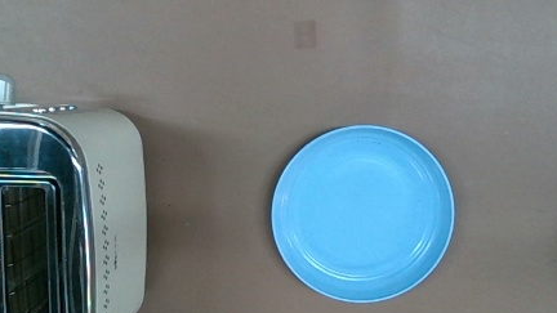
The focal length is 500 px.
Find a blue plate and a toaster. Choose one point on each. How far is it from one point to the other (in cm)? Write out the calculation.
Blue plate: pixel (364, 202), depth ≈ 56.0 cm
Toaster: pixel (54, 173), depth ≈ 38.0 cm
Offset across the image ≈ 27.4 cm
Depth offset = 56.0 − 38.0 = 18.0 cm
Straight-line distance = √(offset across the image² + depth offset²) = √(27.4² + 18.0²) = 32.8 cm
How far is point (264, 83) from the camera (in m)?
0.552
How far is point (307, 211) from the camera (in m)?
0.562
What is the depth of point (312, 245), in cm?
56.6
